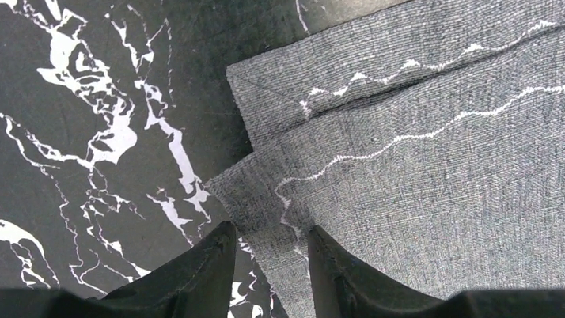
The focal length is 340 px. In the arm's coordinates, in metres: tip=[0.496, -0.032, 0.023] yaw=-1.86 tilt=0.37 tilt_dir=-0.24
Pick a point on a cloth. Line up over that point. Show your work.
Cloth: at (429, 115)
Spot straight below the gripper: (270, 227)
Offset right in the picture: about 0.058 m
Offset up in the picture: about 0.050 m
Picture right, in the arm's axes = (cos(yaw), sin(yaw)) = (cos(-1.86), sin(-1.86)) = (-0.285, -0.958)
Picture up, in the arm's axes = (-sin(yaw), cos(yaw)) = (0.958, -0.285)
Move = offset right * picture right + offset up * picture up = 0.058 * (-0.285, -0.958) + 0.050 * (0.958, -0.285) = (0.031, -0.070) m
Target = tip + move = (0.496, -0.032) + (0.031, -0.070) = (0.527, -0.102) m
Length of the move = sqrt(0.031^2 + (-0.070)^2) = 0.077 m
Lined up before the move (within 0.02 m)? 0.077 >= 0.02, so no
